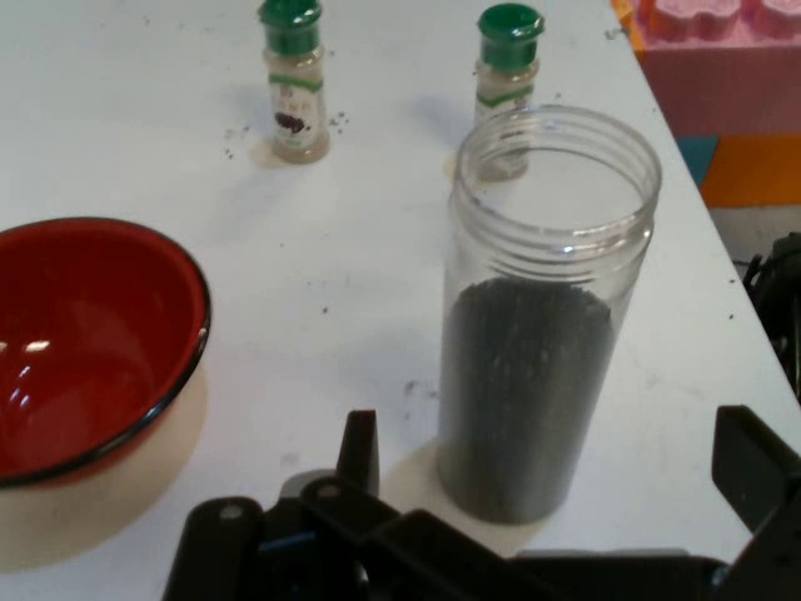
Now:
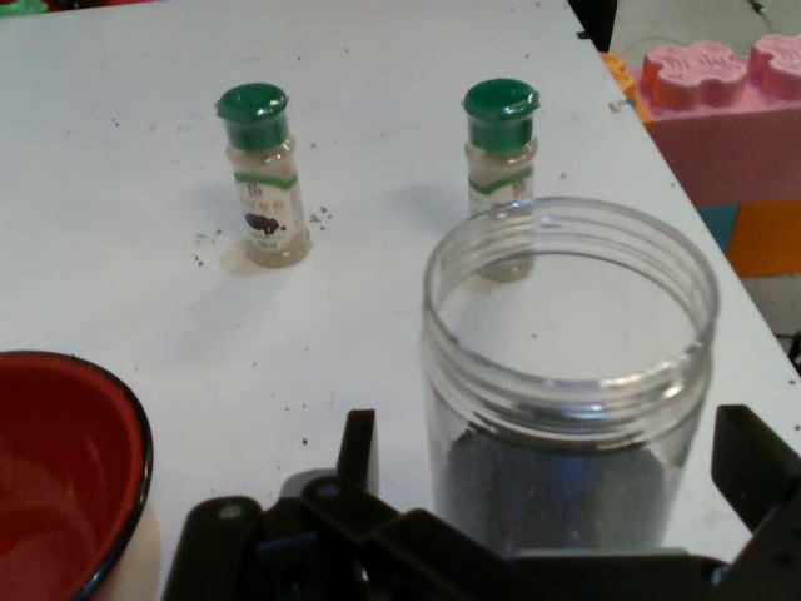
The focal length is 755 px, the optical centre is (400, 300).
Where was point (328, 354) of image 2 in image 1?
[345, 241]
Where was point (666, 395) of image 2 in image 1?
[616, 244]
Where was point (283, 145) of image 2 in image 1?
[313, 52]
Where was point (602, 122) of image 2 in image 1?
[598, 47]
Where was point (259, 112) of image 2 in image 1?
[296, 20]
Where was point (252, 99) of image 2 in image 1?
[291, 8]
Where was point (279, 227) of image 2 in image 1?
[305, 127]
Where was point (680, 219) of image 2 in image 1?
[657, 142]
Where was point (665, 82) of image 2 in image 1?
[661, 12]
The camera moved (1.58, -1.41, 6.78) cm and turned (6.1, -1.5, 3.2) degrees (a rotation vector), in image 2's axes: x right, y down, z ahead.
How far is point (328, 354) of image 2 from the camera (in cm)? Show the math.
Match in image 1: (345, 241)
Lens distortion: small
With the camera's turn undone = (345, 241) rotated by (-6.1, 1.5, -3.2) degrees = (364, 324)
Disparity in x = 364 - 328 = 36 px
Pixels from centre = 364 - 400 = -36 px
Depth = (focal length * move right - pixels from centre * move ahead) / disparity = (755 * 1.58 - (-36) * 6.78) / 36 = (1192.9 - (-244.08)) / 36 = 1436.98 / 36 = 39.9 cm
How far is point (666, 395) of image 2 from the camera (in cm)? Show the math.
Match in image 1: (616, 244)
Lens distortion: small
With the camera's turn undone = (616, 244) rotated by (-6.1, 1.5, -3.2) degrees = (636, 312)
Disparity in y = 312 - 395 = -83 px
Pixels from centre = 312 - 300 = 12 px
Depth = (focal length * move down - pixels from centre * move ahead) / disparity = (755 * (-1.41) - 12 * 6.78) / (-83) = (-1064.55 - 81.36) / (-83) = -1145.91 / (-83) = 13.8 cm
